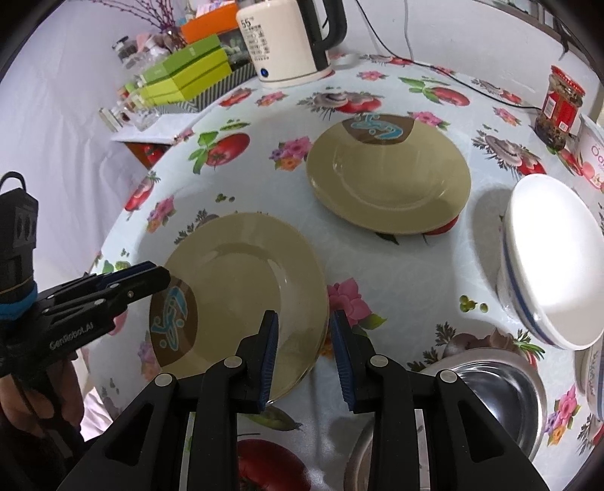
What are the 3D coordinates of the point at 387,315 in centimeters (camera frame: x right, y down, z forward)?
(5.8, 3.9, 14.5)

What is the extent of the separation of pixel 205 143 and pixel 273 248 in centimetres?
24.5

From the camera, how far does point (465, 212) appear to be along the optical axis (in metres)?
0.160

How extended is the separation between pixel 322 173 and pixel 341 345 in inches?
5.78

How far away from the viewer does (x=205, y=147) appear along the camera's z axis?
29.3cm

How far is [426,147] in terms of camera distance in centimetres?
18.3

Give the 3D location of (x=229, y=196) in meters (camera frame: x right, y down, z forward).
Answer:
(-0.075, -0.063, 0.229)

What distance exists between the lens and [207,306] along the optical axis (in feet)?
0.553

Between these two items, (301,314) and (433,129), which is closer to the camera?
(301,314)

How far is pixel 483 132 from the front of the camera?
0.639 feet

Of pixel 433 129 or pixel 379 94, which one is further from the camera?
pixel 379 94

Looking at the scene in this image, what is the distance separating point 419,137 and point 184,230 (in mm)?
263

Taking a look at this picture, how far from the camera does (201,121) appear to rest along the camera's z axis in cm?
33.9

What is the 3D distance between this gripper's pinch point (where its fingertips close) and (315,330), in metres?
0.010

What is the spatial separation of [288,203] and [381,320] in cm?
12.7

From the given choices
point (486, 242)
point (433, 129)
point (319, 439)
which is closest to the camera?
point (319, 439)

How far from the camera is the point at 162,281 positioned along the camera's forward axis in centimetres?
15.8

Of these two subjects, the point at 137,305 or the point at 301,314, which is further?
the point at 137,305

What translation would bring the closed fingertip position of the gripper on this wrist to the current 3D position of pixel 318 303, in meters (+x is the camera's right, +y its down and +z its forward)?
(0.009, -0.009, 0.009)

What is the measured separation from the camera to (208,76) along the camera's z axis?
0.371 metres

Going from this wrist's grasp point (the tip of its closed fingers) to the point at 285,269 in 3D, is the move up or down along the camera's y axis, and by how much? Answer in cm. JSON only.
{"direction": "up", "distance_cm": 2.8}

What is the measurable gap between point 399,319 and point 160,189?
331 mm

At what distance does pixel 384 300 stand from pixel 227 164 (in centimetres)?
23.2

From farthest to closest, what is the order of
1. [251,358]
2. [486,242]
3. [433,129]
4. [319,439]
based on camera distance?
[433,129] → [486,242] → [319,439] → [251,358]

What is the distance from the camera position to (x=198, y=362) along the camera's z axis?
14.7 centimetres

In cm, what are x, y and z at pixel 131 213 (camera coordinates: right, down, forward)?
(-25.7, -6.5, 28.0)

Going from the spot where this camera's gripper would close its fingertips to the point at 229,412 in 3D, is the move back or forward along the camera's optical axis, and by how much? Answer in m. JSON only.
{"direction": "back", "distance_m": 0.073}
